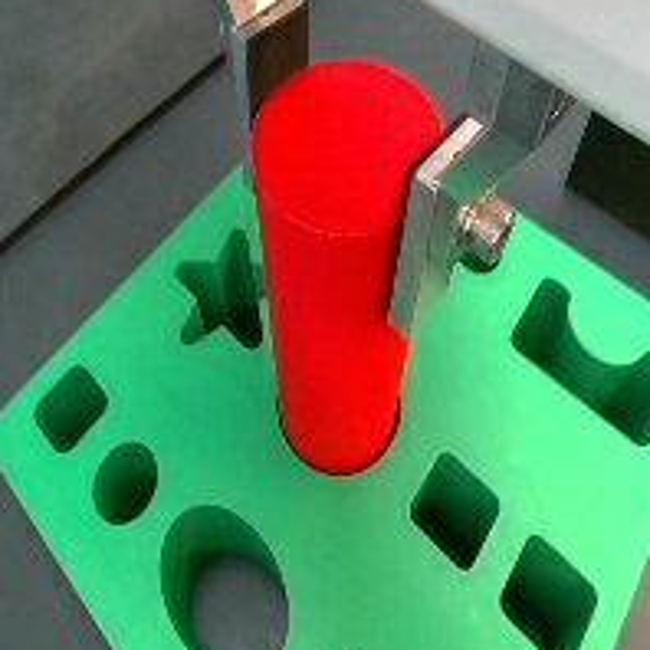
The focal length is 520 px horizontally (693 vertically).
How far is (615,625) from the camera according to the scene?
0.182m

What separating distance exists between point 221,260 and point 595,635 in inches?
7.82

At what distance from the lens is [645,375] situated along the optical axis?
239 mm

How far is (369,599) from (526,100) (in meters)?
0.140

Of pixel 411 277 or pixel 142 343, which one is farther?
pixel 142 343

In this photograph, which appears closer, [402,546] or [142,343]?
[402,546]

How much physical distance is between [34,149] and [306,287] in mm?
288

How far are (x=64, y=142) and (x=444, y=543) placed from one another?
0.308 meters

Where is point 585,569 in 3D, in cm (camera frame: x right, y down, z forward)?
(9.6, 6.7, 19.0)

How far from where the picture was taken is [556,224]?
33.0cm

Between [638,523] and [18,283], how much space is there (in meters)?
0.345

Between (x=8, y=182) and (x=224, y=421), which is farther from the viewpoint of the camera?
(x=8, y=182)

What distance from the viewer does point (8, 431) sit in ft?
0.715

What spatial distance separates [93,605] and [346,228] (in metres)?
0.148

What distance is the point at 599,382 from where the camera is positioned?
0.238 metres

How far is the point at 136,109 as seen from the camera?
1.220 ft

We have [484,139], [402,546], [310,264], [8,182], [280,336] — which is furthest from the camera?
[8,182]

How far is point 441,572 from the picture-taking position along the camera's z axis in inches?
7.49

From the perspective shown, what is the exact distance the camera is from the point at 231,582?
0.775ft

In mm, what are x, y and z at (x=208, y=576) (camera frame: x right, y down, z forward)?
(-55, 88, 238)

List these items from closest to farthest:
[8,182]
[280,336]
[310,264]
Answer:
[310,264], [280,336], [8,182]

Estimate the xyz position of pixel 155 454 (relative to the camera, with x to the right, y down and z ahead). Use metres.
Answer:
(-0.071, 0.041, 0.212)

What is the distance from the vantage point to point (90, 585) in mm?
189
